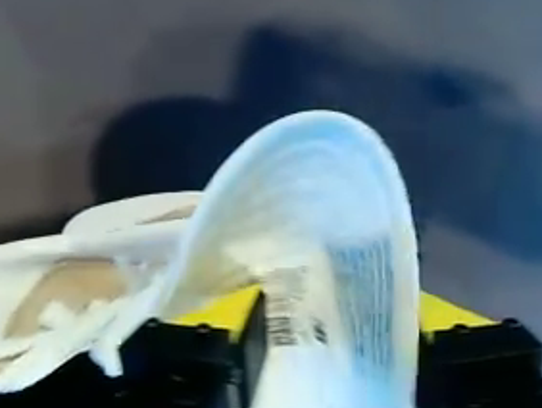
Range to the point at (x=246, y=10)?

6.4 in.

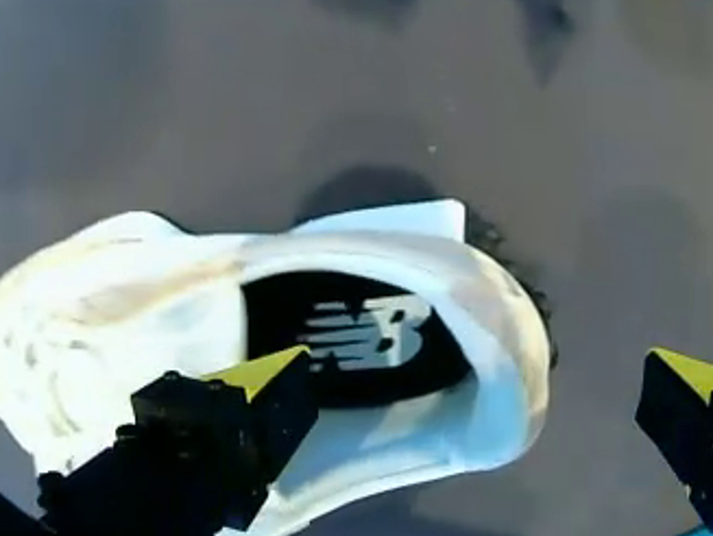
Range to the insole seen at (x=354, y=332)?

7.0 in.

